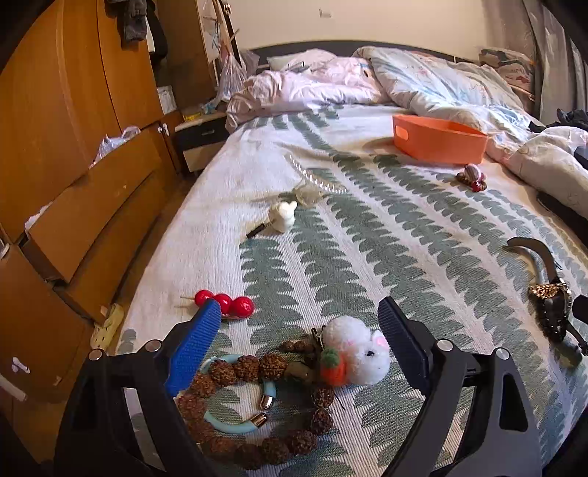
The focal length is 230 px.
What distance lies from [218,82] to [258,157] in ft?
4.694

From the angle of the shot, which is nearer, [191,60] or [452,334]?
[452,334]

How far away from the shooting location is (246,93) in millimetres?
826

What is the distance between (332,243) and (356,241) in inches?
1.07

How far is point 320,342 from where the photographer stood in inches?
6.11

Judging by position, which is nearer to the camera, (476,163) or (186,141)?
(476,163)

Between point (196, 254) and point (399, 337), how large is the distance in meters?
0.239

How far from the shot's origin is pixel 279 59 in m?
1.118

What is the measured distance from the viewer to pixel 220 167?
48.1 cm

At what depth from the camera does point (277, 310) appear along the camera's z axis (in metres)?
0.188

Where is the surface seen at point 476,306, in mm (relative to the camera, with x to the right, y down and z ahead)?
(163, 61, 149)

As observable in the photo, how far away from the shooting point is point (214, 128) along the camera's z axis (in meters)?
1.309

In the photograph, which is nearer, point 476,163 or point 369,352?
point 369,352

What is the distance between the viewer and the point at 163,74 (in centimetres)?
121.7

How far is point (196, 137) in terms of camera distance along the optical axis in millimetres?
1347

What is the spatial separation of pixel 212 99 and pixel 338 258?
174.8 cm

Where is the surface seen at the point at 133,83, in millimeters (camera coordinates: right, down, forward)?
(-947, -913, 831)
